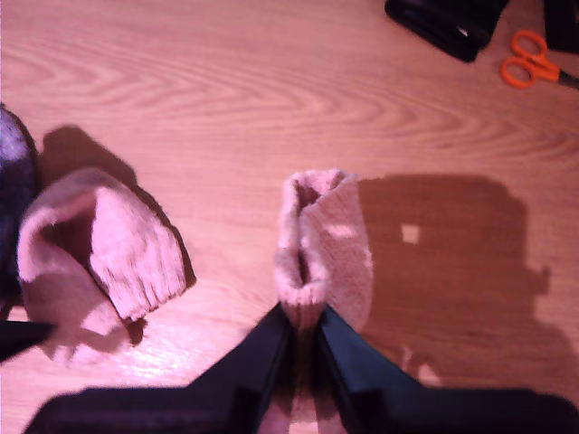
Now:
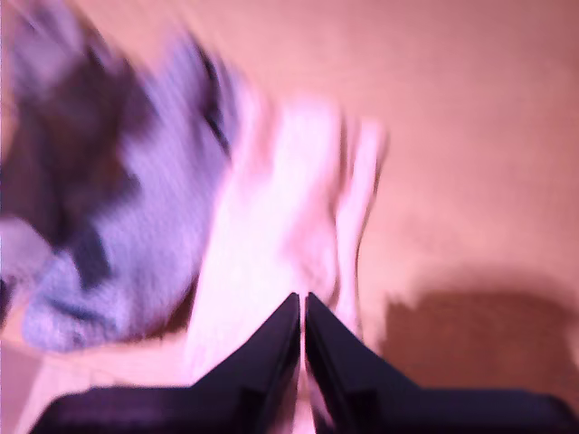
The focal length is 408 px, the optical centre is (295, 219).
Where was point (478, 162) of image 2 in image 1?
[249, 190]
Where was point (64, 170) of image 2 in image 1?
out of view
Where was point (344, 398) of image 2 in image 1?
on the gripper
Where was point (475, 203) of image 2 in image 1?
[247, 228]
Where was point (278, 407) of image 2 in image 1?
on the gripper
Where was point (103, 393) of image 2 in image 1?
on the gripper
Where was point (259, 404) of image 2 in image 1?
on the gripper
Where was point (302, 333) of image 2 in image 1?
on the gripper
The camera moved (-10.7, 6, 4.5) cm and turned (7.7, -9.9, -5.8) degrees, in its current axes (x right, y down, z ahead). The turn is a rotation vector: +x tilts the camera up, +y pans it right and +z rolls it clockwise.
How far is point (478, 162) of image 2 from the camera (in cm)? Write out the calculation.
Match in image 1: (249, 190)
Lens distortion: small
With the camera's turn undone = (249, 190) rotated by (-7.7, 9.9, 5.8) degrees = (320, 244)
Shift in x = 320 − 478 = -158 px
Pixels from centre = 320 − 295 = 25 px
Depth = (focal length × move right − pixels from centre × move ahead) / shift = (408 × (-10.7) − 25 × 4.5) / (-158) = (-4365.6 − 112.5) / (-158) = -4478.1 / (-158) = 28.3 cm
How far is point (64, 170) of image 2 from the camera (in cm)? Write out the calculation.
Match in image 1: out of view, so can't triangulate
Depth ≈ 30.3 cm
